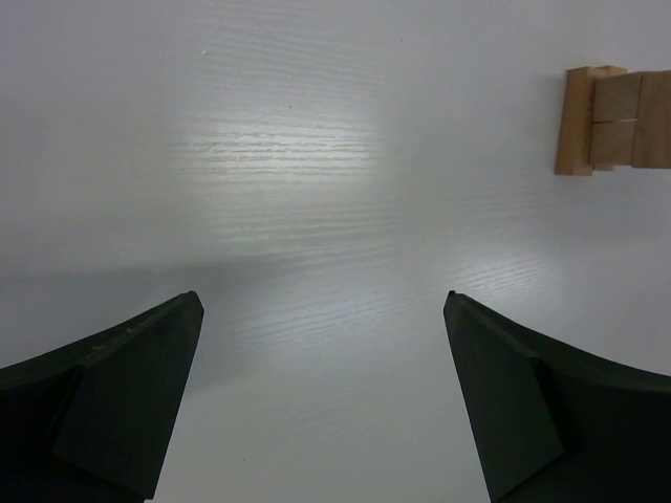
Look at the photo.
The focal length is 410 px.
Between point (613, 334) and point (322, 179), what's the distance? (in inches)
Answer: 13.7 inches
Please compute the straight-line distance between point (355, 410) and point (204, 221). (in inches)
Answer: 6.0 inches
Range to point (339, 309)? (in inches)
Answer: 9.4 inches
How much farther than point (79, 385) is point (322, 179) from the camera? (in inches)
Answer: 5.5 inches
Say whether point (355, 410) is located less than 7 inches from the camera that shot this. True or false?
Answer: false
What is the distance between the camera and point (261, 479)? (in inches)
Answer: 9.3 inches
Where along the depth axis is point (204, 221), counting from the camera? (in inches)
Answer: 7.6 inches
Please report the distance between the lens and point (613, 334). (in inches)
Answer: 15.6 inches
